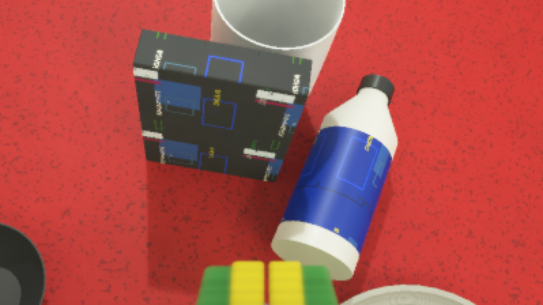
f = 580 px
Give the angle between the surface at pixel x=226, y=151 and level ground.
90 degrees
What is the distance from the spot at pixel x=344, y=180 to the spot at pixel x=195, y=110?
4.7 inches
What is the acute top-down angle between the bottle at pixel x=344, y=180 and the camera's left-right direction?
68 degrees
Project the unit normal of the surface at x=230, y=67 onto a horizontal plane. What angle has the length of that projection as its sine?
0 degrees
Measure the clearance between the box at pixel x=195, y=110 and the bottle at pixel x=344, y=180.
0.6 inches
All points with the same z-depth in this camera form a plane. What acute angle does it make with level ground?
26 degrees
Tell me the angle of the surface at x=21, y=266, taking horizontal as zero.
48 degrees
